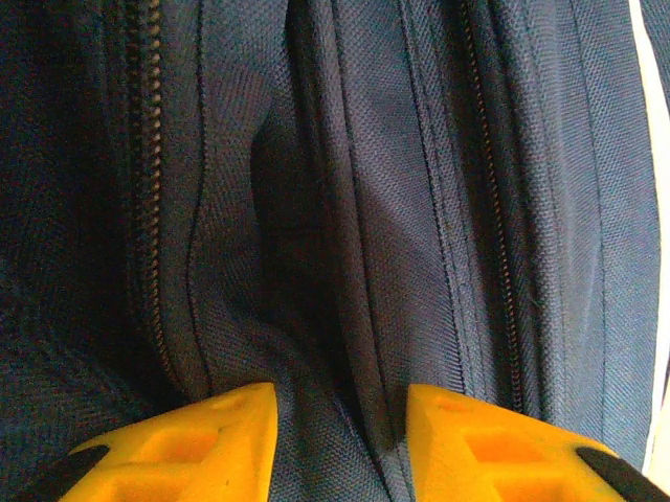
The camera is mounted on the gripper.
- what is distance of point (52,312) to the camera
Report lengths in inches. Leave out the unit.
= 3.2
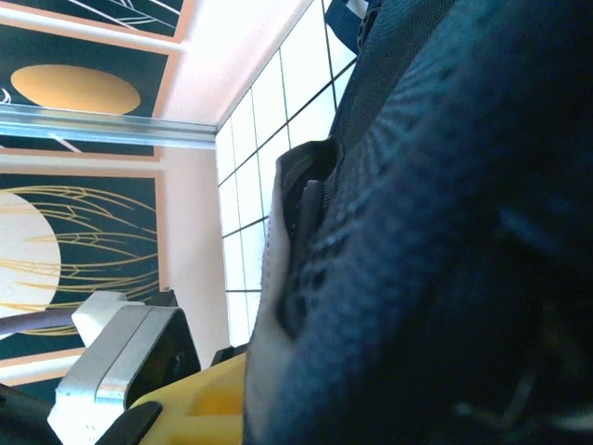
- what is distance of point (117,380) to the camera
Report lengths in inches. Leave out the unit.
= 4.4
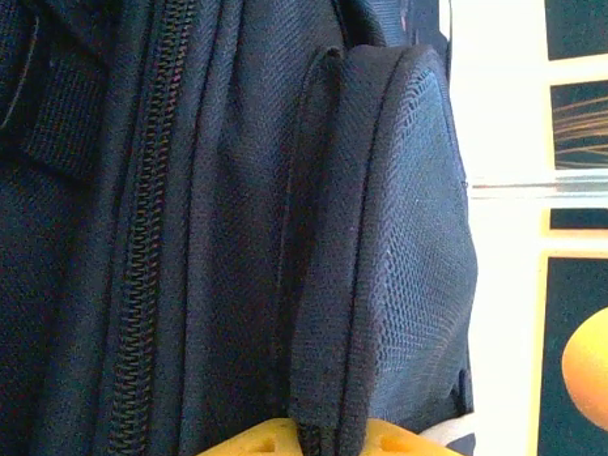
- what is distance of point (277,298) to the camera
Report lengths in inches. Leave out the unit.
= 3.9
